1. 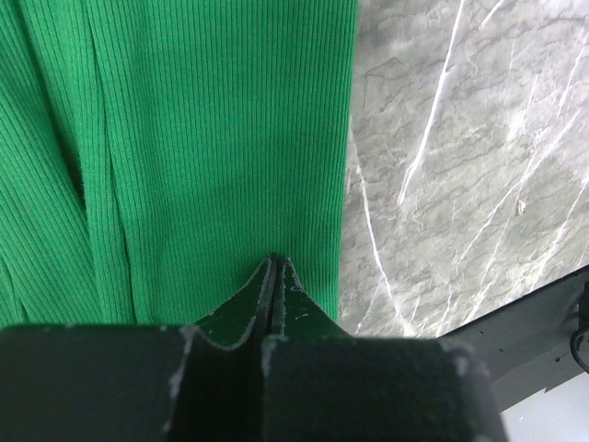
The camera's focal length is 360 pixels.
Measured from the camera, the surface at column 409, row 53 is 5.4 inches away.
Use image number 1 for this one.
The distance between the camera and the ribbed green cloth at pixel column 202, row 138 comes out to 4.9 inches.
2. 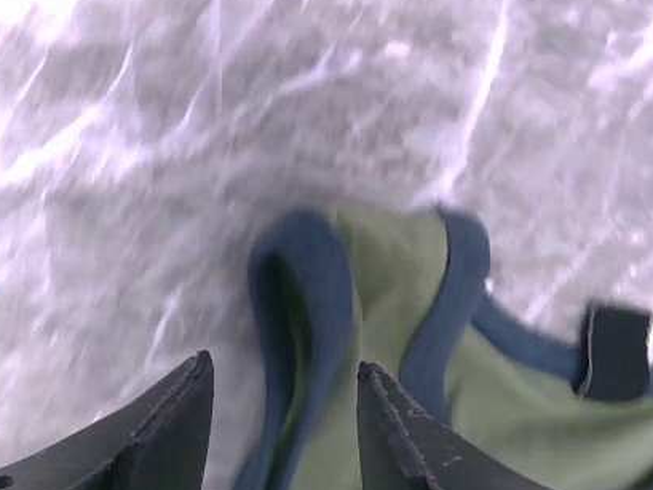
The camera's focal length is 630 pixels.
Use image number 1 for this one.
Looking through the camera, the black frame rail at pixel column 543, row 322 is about 10.1 inches away.
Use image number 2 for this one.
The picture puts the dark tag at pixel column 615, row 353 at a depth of 9.9 inches.
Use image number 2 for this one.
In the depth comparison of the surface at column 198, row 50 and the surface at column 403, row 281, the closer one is the surface at column 198, row 50.
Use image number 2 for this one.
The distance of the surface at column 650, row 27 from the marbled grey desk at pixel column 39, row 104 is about 7.7 inches.
